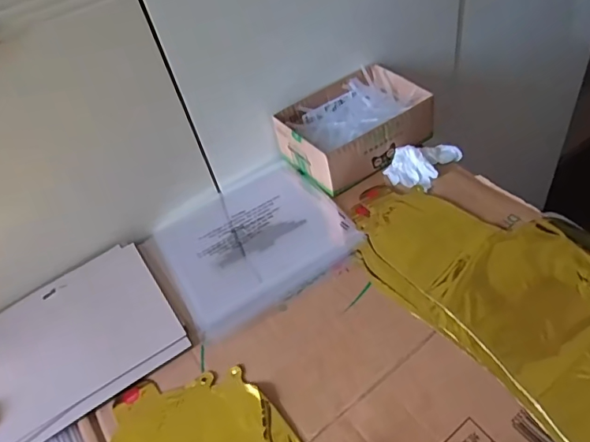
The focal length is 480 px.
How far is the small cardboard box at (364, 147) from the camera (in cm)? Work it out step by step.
Edges: (290, 163), (426, 89)
Physical span ≈ 21.1 cm
Apparent span = sqrt((426 - 290)^2 + (163 - 89)^2) = 155 px
Depth = focal length * physical span / apparent span = 480 * 21.1 / 155 = 65.3 cm
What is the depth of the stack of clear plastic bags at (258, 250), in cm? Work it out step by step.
Edges: (179, 294), (335, 203)
Physical span ≈ 22.3 cm
Apparent span = sqrt((335 - 179)^2 + (294 - 203)^2) = 181 px
Depth = focal length * physical span / apparent span = 480 * 22.3 / 181 = 59.1 cm
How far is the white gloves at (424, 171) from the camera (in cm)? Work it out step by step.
Edges: (391, 160), (461, 158)
Physical span ≈ 9.1 cm
Apparent span = sqrt((461 - 391)^2 + (160 - 158)^2) = 70 px
Depth = focal length * physical span / apparent span = 480 * 9.1 / 70 = 62.4 cm
